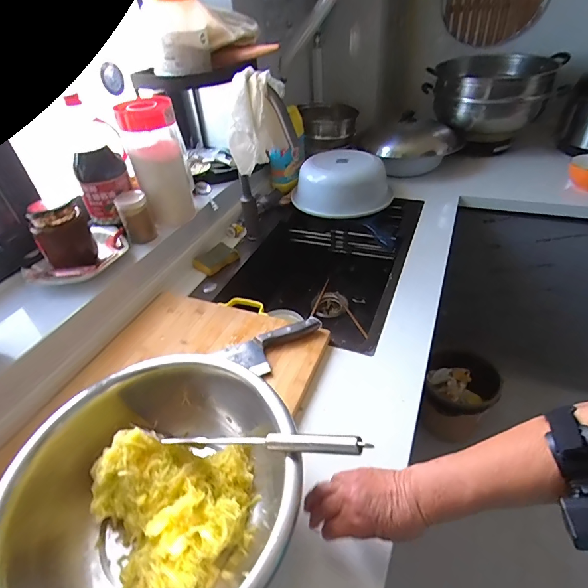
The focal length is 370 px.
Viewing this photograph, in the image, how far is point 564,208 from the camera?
1.043 m

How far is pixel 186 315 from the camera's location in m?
0.790

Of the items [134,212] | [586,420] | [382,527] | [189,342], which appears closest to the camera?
[586,420]

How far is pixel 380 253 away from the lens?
1.082 meters

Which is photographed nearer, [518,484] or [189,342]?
[518,484]

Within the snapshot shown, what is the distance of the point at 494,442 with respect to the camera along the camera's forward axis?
0.370 meters

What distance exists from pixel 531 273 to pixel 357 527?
47.22 inches

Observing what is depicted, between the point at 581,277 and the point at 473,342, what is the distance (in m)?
0.450

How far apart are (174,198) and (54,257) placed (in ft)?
0.919

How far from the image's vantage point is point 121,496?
0.454 m

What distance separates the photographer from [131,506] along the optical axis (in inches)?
17.63

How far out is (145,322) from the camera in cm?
78.6

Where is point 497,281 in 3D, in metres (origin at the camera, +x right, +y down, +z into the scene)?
(0.735, -0.047, 1.350)

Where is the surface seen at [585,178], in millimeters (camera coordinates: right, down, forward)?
(836, -332, 1071)

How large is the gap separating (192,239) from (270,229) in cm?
23.5

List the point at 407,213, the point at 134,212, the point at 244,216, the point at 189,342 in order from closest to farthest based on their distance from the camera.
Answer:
the point at 189,342
the point at 134,212
the point at 244,216
the point at 407,213

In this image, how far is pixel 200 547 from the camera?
416 mm

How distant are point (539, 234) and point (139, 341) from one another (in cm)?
118.0

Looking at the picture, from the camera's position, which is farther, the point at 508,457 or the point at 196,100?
the point at 196,100

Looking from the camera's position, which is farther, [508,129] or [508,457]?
[508,129]

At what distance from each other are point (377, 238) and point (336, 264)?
17.0 centimetres

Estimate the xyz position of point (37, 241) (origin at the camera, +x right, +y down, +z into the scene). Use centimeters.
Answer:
(-48.3, -9.9, 70.4)

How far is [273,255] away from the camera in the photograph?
113.7cm
